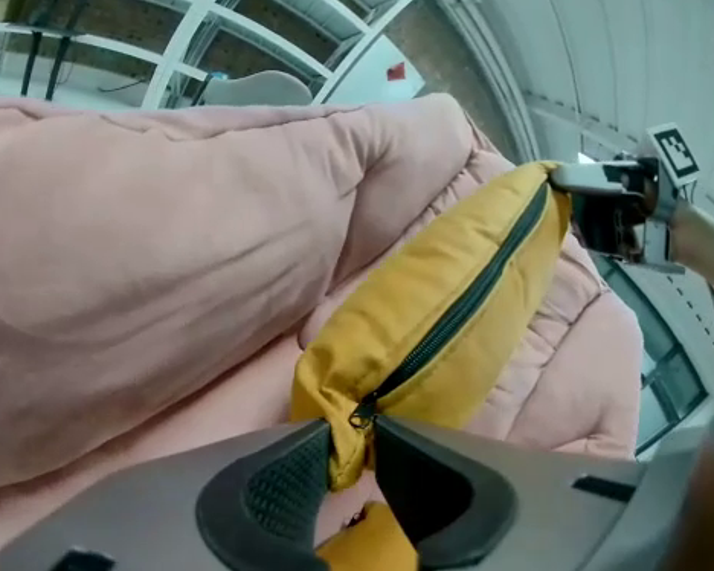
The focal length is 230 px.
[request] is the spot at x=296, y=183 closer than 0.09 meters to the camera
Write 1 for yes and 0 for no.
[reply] 0
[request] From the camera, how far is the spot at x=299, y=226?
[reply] approx. 0.173 meters
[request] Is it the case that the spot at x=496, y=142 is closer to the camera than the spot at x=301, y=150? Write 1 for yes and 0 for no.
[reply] 0
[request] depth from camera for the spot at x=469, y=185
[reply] approx. 0.358 meters
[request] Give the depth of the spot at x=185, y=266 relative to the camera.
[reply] approx. 0.106 meters
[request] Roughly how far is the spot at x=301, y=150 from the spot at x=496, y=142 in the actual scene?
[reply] approx. 3.772 meters
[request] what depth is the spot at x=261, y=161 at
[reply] approx. 0.150 meters
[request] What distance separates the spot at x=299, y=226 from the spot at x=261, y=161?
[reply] approx. 0.055 meters
